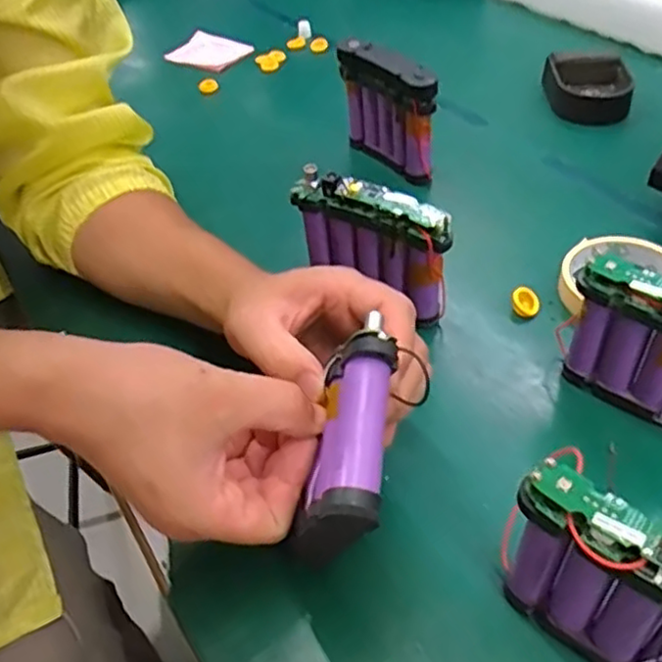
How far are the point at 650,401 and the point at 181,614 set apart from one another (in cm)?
29.1

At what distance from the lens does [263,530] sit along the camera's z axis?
1.009ft

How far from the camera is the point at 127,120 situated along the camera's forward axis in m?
0.510

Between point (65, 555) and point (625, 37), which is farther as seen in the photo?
point (625, 37)

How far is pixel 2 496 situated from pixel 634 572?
17.53 inches

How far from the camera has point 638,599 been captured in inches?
11.06

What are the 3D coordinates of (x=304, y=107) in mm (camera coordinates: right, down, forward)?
(-35, -287, 866)

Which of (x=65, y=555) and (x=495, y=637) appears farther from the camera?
(x=65, y=555)

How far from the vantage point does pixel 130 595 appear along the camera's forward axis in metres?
1.101

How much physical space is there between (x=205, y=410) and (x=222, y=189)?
2.119 feet

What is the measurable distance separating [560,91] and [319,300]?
0.456 meters

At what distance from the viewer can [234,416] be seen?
0.297m

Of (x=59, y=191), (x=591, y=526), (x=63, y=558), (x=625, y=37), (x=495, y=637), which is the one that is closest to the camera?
(x=591, y=526)

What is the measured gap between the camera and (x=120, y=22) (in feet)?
1.882

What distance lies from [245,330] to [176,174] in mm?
541

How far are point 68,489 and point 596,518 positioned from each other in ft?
3.471

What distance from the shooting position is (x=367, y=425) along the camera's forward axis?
0.287m

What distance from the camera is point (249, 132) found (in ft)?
2.814

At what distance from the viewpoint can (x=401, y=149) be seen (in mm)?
608

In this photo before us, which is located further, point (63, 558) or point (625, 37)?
point (625, 37)

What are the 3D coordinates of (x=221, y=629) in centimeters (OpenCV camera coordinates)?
(-5.4, 14.8, 33.4)

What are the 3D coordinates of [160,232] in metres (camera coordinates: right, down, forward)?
(-0.118, -0.068, 0.468)

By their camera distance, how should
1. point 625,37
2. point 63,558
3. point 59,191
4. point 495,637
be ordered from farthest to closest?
point 625,37
point 63,558
point 59,191
point 495,637
